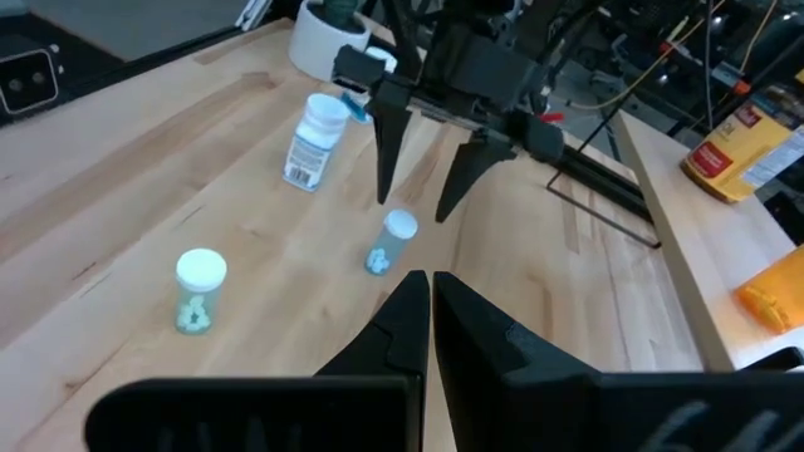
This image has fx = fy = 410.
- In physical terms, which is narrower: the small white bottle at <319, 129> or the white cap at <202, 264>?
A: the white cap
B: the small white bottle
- A
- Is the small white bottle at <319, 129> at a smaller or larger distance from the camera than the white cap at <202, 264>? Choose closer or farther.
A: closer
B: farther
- B
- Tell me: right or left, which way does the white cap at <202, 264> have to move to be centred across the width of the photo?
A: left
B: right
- B
